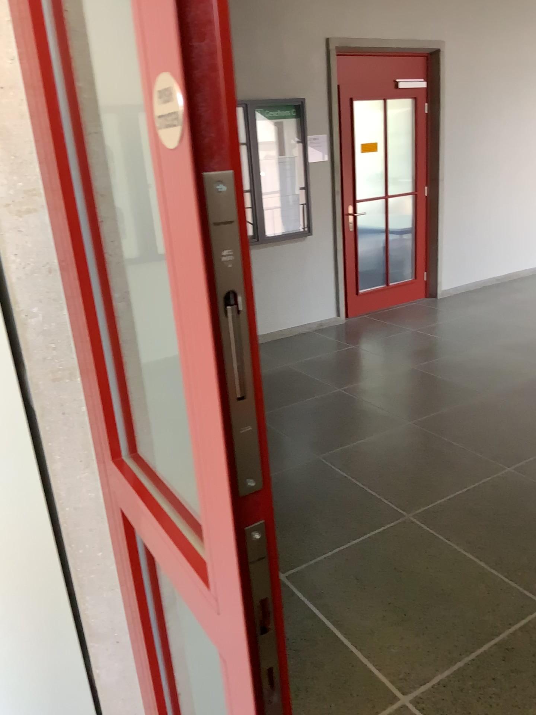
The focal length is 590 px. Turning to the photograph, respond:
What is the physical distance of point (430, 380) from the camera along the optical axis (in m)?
4.18

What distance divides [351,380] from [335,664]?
8.28ft

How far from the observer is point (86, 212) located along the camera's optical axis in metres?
0.95

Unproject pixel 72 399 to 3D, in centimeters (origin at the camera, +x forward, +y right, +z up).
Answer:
(112, -36, -9)

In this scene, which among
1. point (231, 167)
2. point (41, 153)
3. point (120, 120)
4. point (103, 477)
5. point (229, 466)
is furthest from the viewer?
point (120, 120)

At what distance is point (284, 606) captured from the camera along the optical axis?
219cm

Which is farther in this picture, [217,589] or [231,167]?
[217,589]

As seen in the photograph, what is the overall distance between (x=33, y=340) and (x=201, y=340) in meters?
0.65

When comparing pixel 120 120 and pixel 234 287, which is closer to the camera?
pixel 234 287

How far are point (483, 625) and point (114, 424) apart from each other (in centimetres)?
163

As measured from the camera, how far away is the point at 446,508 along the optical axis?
2691 millimetres

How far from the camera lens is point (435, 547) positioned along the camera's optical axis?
2.44 metres

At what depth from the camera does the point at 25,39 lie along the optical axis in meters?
0.91

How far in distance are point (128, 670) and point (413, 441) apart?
7.52ft

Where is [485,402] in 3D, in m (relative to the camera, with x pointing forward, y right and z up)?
(3.75, 1.38, -0.33)

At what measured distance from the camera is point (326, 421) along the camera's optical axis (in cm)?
365

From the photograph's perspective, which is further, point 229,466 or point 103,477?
point 103,477

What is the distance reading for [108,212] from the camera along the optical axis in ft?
3.60

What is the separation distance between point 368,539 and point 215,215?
225cm

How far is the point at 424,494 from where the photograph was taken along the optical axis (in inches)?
111

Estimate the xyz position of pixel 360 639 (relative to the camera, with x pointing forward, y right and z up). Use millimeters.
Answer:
(2010, 316, -980)

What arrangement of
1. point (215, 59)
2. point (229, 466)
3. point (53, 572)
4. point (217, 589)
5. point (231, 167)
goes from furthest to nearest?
1. point (53, 572)
2. point (217, 589)
3. point (229, 466)
4. point (231, 167)
5. point (215, 59)

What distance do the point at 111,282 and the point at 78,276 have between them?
0.33ft
